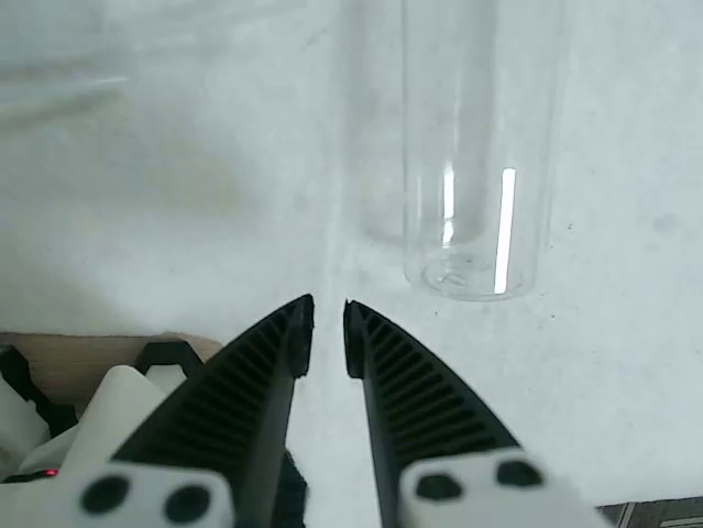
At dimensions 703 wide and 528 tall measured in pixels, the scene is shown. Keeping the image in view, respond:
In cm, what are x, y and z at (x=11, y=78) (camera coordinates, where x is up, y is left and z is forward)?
(5.1, 9.4, 13.8)

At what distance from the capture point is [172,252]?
162mm

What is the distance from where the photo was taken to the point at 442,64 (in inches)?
5.80

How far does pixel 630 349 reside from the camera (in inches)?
7.66

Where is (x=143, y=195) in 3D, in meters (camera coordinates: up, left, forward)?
(0.021, 0.064, 0.154)

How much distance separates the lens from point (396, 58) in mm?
146

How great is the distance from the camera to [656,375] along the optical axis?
20.1 centimetres

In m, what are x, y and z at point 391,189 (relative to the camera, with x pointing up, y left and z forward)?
(0.024, -0.013, 0.161)

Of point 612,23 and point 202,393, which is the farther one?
point 612,23

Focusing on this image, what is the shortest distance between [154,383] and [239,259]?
4.8 centimetres

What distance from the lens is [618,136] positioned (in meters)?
0.162

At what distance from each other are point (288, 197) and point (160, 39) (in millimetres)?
56

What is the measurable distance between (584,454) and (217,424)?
18.2 cm

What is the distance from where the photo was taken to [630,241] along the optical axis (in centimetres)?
17.7

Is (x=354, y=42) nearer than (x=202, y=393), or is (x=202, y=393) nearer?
(x=202, y=393)

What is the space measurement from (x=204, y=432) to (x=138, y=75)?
0.339ft

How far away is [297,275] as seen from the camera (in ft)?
0.554

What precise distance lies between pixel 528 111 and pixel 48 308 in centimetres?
16.7

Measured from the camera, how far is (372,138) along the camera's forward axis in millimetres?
154

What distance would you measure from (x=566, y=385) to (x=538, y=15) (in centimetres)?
13.6

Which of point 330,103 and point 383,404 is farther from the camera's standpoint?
point 330,103

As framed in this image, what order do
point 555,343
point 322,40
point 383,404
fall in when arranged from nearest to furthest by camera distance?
point 383,404 → point 322,40 → point 555,343

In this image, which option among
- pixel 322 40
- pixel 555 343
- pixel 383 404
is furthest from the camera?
pixel 555 343
